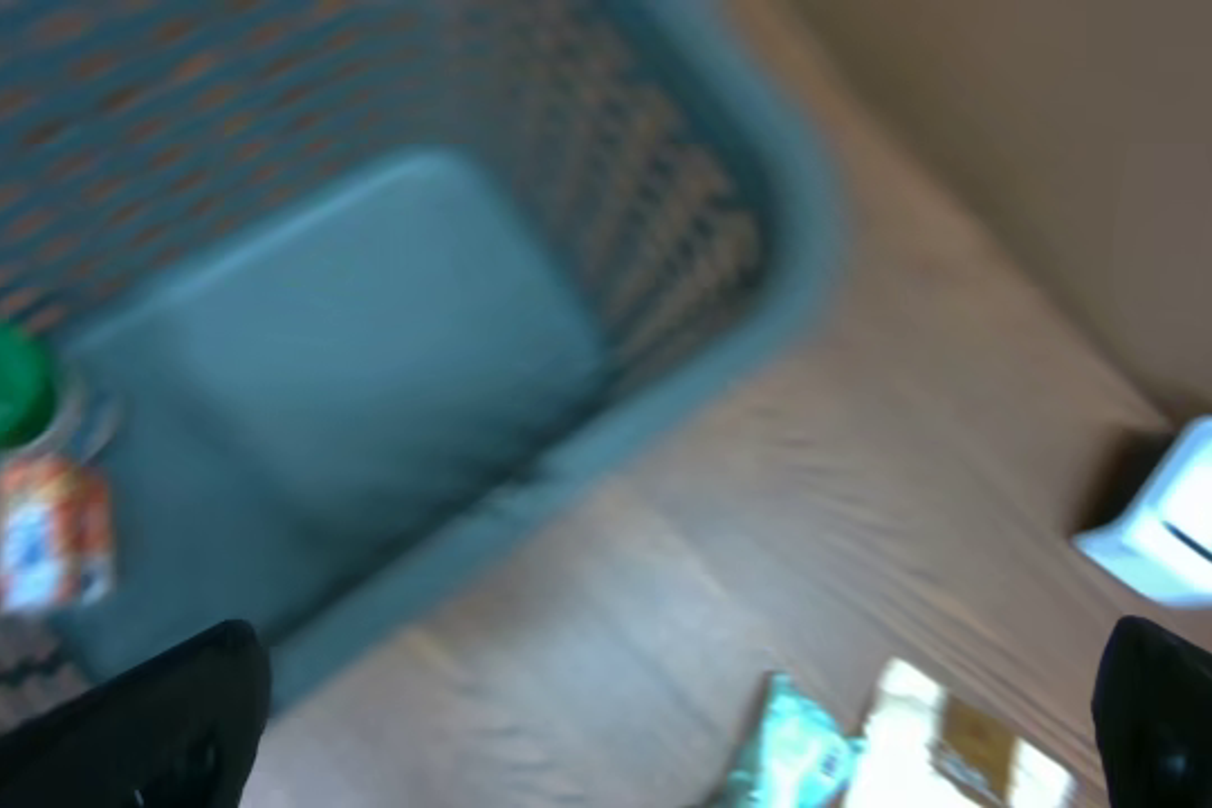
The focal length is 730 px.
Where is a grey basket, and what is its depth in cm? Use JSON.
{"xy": [414, 236], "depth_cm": 48.5}
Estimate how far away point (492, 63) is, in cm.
39.4
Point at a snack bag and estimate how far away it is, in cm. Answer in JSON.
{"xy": [50, 492], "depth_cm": 37.5}
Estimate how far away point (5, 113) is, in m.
0.329
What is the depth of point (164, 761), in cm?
7.2
